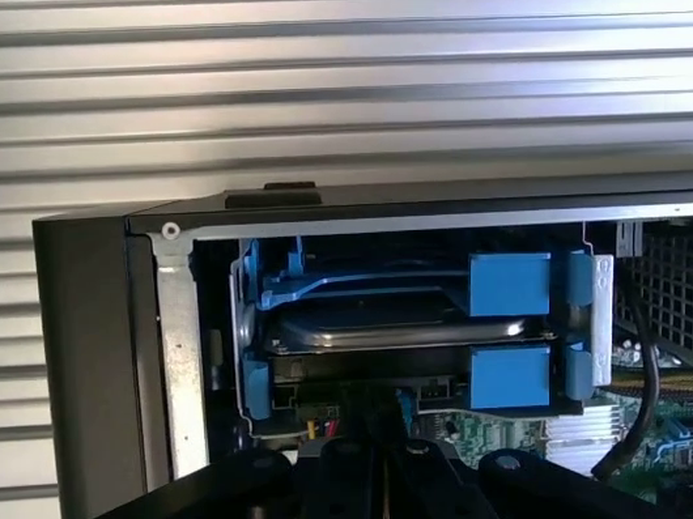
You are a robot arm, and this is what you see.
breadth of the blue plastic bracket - 0.03 meters
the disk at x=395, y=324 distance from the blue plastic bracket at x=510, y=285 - 0.04 meters
